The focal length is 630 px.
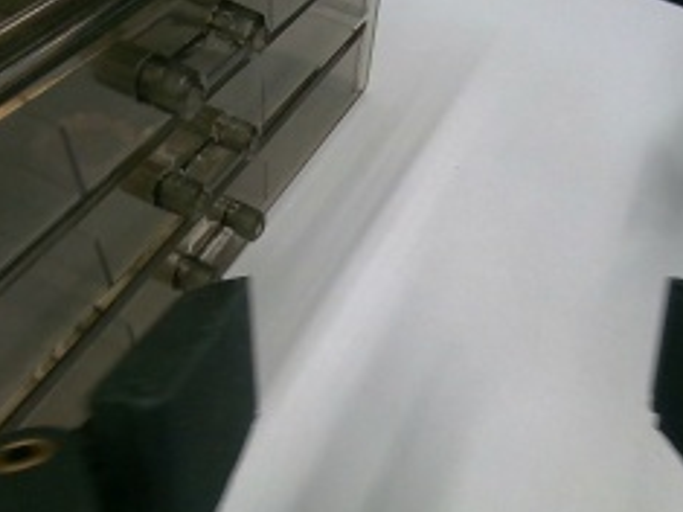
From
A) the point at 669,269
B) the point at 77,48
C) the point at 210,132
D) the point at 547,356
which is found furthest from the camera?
the point at 669,269

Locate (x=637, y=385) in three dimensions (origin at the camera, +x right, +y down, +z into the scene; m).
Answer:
(0.100, 0.044, 0.202)

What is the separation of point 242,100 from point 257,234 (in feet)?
0.14

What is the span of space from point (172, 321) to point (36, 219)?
54 mm

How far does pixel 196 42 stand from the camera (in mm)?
145

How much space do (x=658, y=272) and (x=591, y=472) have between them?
0.09 metres

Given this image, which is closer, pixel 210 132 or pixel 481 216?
pixel 210 132

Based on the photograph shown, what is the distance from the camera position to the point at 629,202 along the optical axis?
0.25 metres

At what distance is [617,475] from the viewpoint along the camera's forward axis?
0.18 m

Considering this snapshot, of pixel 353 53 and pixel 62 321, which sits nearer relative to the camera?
pixel 62 321

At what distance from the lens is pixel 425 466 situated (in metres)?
0.18

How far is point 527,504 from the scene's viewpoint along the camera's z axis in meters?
0.17

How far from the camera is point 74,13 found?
0.12m

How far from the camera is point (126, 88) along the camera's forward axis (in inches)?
5.25

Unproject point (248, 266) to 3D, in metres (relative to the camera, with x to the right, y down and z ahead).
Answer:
(-0.030, 0.004, 0.215)

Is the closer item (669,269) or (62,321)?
(62,321)

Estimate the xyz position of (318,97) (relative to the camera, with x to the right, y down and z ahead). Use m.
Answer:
(-0.008, -0.057, 0.233)

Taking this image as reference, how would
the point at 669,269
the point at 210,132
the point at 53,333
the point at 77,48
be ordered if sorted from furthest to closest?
the point at 669,269, the point at 210,132, the point at 53,333, the point at 77,48

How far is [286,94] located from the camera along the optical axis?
207 mm

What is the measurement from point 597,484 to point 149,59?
0.17 m

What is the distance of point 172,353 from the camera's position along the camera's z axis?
78mm

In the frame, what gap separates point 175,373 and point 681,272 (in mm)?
221
